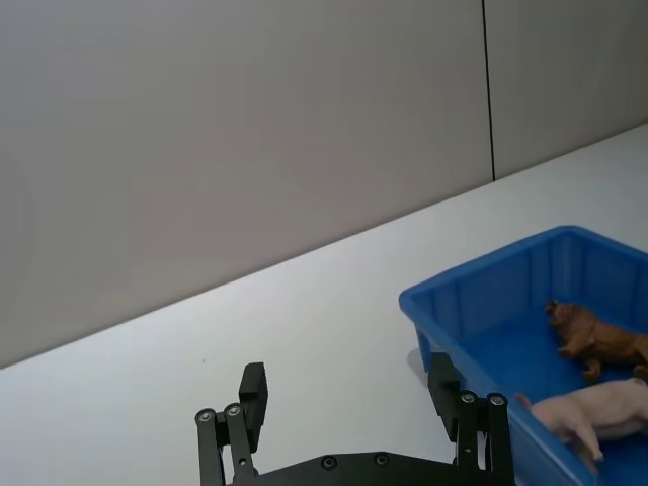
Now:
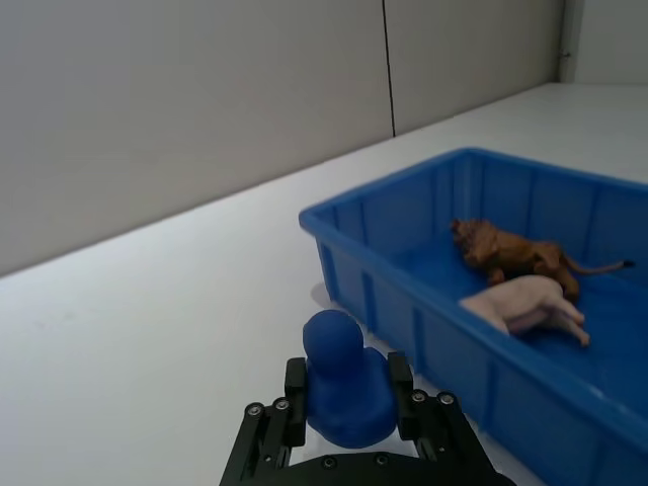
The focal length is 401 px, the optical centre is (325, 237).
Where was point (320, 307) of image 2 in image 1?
[414, 374]
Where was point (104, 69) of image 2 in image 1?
[234, 142]
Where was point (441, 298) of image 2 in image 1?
[526, 414]
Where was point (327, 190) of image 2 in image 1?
[424, 243]
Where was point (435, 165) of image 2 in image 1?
[532, 246]
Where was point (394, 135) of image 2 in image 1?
[494, 178]
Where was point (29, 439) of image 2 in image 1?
[185, 466]
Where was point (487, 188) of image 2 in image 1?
[588, 269]
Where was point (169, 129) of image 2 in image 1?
[284, 187]
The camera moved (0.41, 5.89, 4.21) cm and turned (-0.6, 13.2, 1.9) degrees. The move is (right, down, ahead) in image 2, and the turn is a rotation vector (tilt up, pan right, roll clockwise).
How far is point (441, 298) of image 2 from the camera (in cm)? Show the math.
Match in image 1: (526, 414)
Lens distortion: small
With the camera's turn undone = (526, 414) rotated by (0.6, -13.2, -1.9) degrees = (425, 390)
Disparity in y = 390 − 298 = 92 px
Pixels from centre = 390 − 237 = 153 px
Depth = (focal length × move down − pixels from centre × move ahead) / disparity = (401 × 5.89 − 153 × 4.21) / 92 = (2361.89 − 644.13) / 92 = 1717.76 / 92 = 18.7 cm
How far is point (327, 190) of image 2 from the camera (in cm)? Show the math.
Match in image 1: (424, 243)
Lens distortion: small
With the camera's turn undone = (424, 243) rotated by (0.6, -13.2, -1.9) degrees = (330, 237)
Disparity in y = 237 − 190 = 47 px
Pixels from centre = 237 − 237 = 0 px
Depth = (focal length × move down − pixels from centre × move ahead) / disparity = (401 × 5.89 − 0 × 4.21) / 47 = (2361.89 − 0) / 47 = 2361.89 / 47 = 50.3 cm
